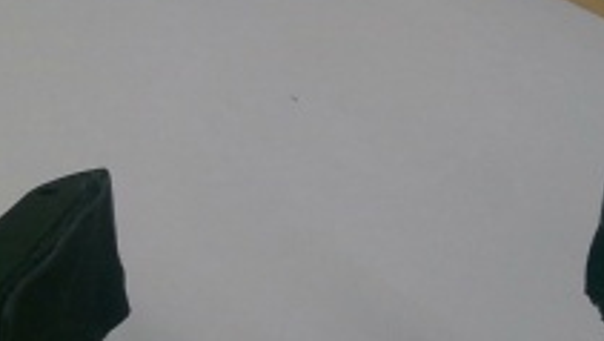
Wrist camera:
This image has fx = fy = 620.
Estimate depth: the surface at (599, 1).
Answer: 45 cm.
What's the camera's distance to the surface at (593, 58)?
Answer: 33 cm.
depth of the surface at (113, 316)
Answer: 9 cm.
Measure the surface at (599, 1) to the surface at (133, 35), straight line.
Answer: 35 cm.
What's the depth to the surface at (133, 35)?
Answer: 25 cm.
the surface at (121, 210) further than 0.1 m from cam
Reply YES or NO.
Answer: YES.
